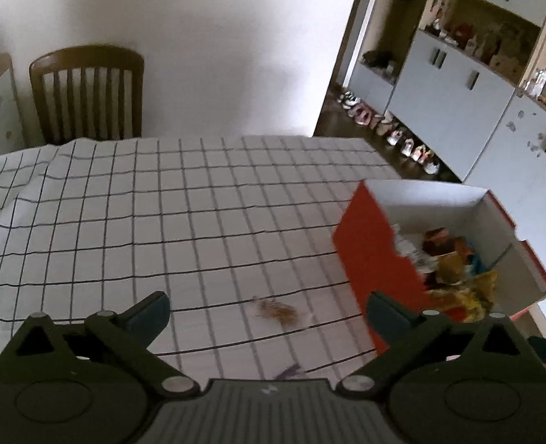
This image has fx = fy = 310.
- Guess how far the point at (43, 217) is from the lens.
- Depth: 13.2 inches.
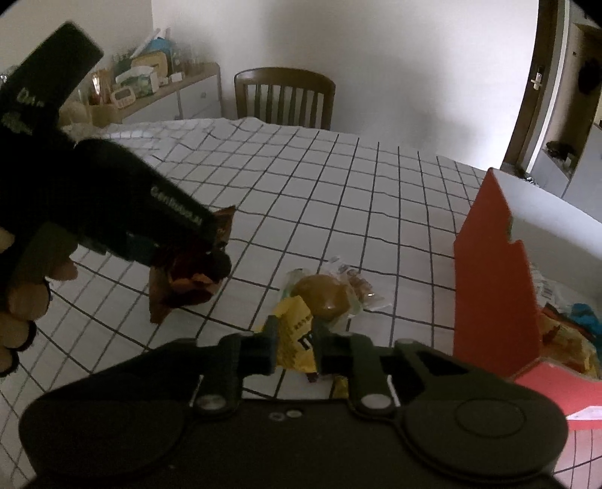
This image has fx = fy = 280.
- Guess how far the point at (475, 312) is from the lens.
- Depth: 7.3 inches.
